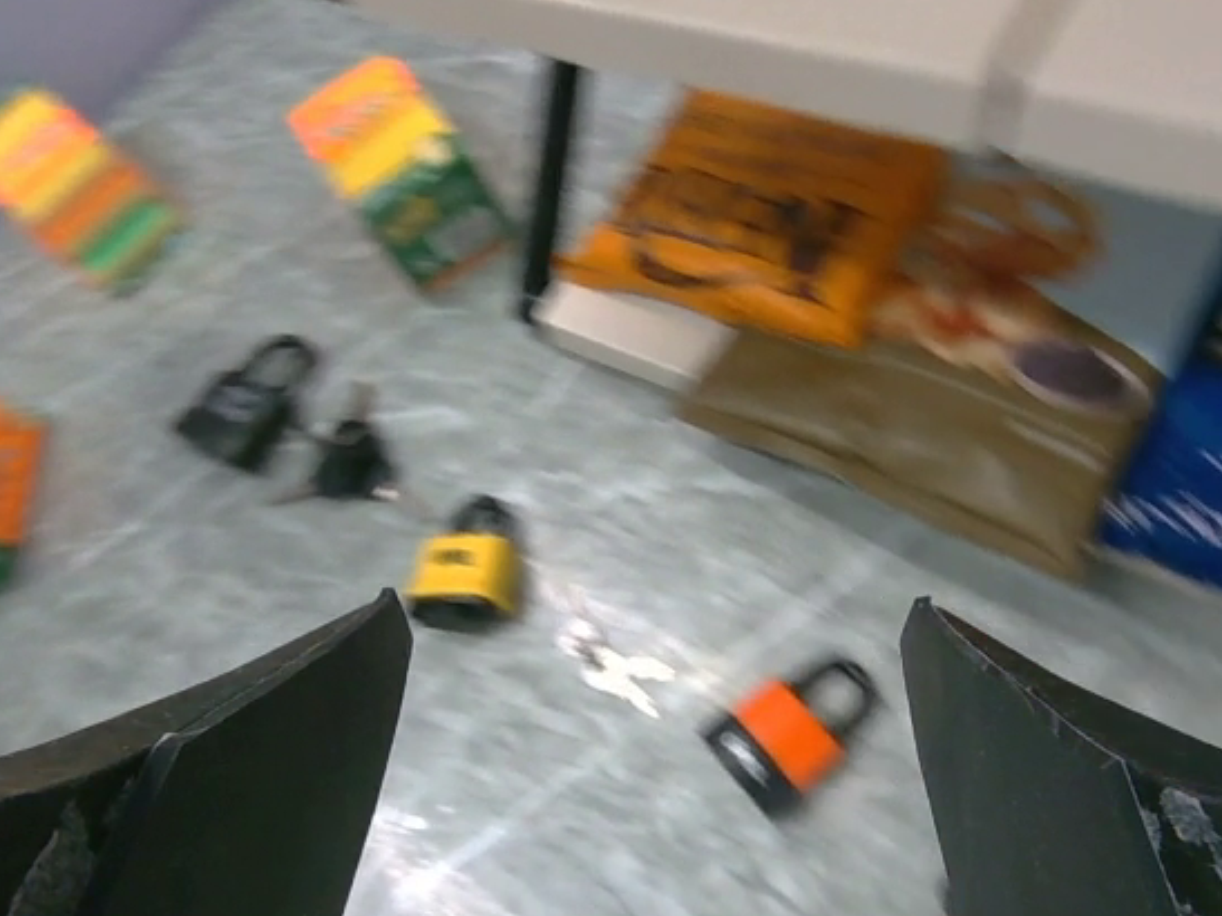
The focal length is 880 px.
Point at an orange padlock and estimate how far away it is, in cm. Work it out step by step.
Location: (771, 742)
Endpoints: (736, 777), (863, 671)
Size in the image = sqrt((863 - 736)^2 + (777 - 671)^2) = 165 px
Physical size: about 7.2 cm
Depth = focal length * physical size / size in the image = 880 * 7.2 / 165 = 38.4 cm
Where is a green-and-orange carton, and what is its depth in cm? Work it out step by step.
Location: (389, 153)
Endpoints: (336, 81), (474, 262)
Size in the image = sqrt((474 - 336)^2 + (262 - 81)^2) = 228 px
Physical size: about 13.7 cm
Depth = focal length * physical size / size in the image = 880 * 13.7 / 228 = 52.9 cm
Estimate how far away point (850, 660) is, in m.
0.388
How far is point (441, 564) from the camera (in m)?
0.424
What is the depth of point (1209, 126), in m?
0.187
